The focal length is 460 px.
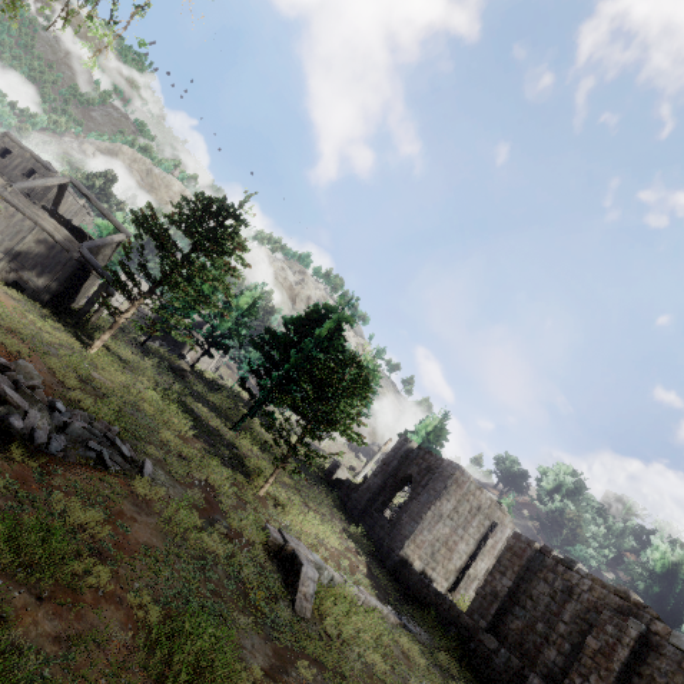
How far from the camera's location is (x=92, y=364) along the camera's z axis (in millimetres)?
20317

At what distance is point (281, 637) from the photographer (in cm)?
1126

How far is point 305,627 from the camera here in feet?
41.9

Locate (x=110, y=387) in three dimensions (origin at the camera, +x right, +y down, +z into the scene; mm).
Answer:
(-9612, 1927, 18977)

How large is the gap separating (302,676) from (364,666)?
2824 mm

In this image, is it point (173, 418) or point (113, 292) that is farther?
point (113, 292)

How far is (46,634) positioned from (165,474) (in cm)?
787

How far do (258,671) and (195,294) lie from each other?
722 inches

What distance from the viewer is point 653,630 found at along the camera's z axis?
15.1m

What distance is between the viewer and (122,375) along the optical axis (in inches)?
831

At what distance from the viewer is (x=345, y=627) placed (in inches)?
550

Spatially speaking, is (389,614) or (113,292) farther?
(113,292)

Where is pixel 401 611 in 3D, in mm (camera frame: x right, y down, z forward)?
(2481, 11353, 18846)

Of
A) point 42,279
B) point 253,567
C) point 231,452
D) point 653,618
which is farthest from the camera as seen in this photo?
point 42,279

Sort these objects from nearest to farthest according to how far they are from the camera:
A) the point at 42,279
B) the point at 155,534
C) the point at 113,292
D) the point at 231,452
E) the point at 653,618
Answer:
1. the point at 155,534
2. the point at 653,618
3. the point at 231,452
4. the point at 42,279
5. the point at 113,292

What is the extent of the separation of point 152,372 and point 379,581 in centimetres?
1729

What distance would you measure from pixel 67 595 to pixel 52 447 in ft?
16.0

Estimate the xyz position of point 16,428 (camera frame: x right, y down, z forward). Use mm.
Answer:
(-7630, 2058, 10665)

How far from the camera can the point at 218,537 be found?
1323 cm

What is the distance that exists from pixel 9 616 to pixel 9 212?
2469 cm

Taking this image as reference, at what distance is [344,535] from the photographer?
76.0 feet

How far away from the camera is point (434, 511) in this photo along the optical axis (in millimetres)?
24864
